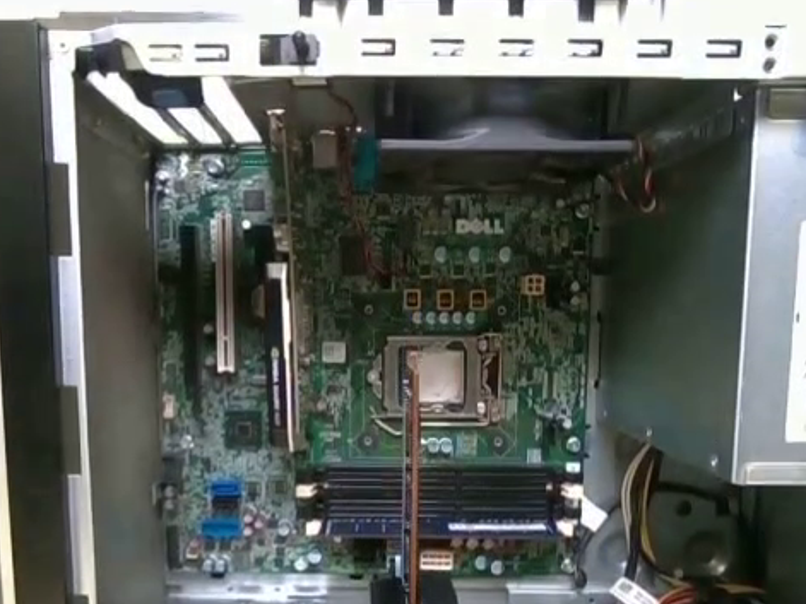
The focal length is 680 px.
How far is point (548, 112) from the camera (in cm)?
23.5
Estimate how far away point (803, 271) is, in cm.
23.7
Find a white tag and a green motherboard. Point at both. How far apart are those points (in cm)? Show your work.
White tag: pixel (637, 601), depth ≈ 37.4 cm
Green motherboard: pixel (469, 281), depth ≈ 38.0 cm
Offset in the image plane ≈ 20.1 cm
Depth offset = 38.0 - 37.4 = 0.6 cm
Distance = sqrt(offset in the image plane^2 + depth offset^2) = sqrt(20.1^2 + 0.6^2) = 20.1 cm
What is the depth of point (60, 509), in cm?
24.0
